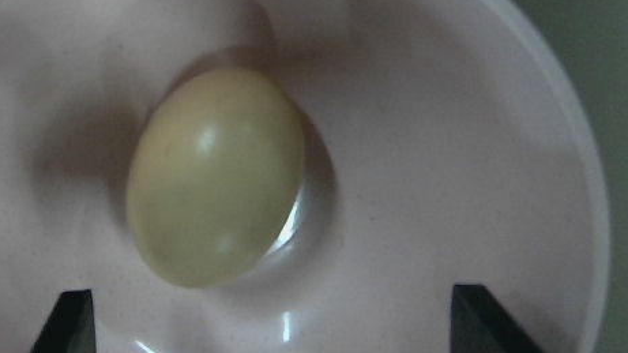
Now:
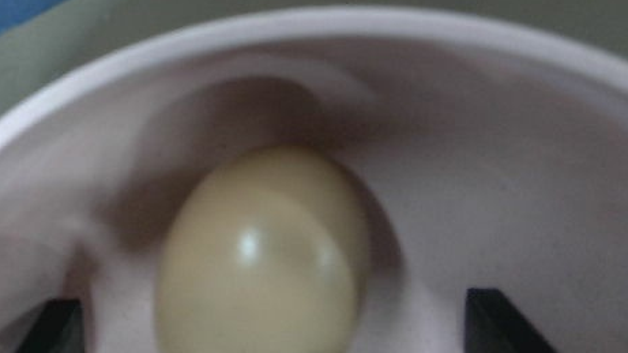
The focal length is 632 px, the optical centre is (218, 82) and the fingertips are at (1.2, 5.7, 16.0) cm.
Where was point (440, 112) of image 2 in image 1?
[365, 57]
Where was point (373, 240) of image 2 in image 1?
[308, 152]
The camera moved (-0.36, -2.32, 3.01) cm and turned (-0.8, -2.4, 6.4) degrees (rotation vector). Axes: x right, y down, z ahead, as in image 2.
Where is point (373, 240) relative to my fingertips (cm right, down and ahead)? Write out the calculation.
Same point in image 1: (308, 152)
Lens distortion: small
With the camera's turn undone = (308, 152) rotated by (0.8, 2.4, -6.4) degrees = (342, 132)
Disparity in y = 132 - 240 = -108 px
Pixels from centre = 132 - 82 = 50 px
Depth = (focal length * move down - pixels from centre * move ahead) / disparity = (632 * (-2.32) - 50 * 3.01) / (-108) = (-1466.24 - 150.5) / (-108) = -1616.74 / (-108) = 15.0 cm
Right of the camera = (x - centre x) * depth / focal length = (373 - 218) * 15.0 / 632 = 3.7 cm
Down from the camera = (y - centre y) * depth / focal length = (240 - 82) * 15.0 / 632 = 3.8 cm
Offset = (right, down, depth) - fingertips = (3.7, 3.8, 15.0) - (1.2, 5.7, 16.0) = (2.5, -1.9, -1.0) cm
Between the fingers? no
